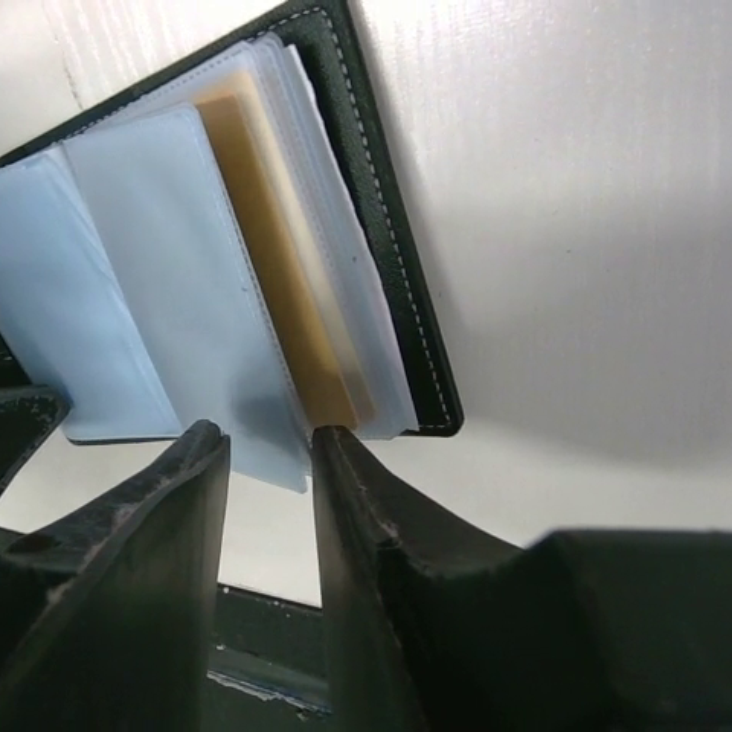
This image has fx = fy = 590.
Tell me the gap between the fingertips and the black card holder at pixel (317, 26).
It measures 93 millimetres.
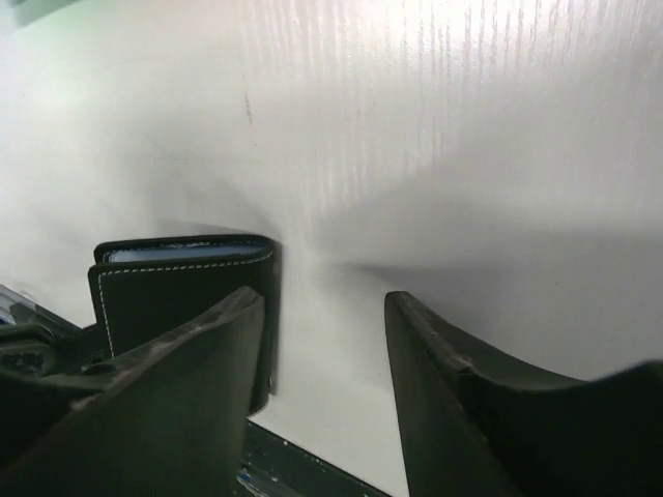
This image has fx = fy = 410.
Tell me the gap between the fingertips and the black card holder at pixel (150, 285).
It measures 73 millimetres.
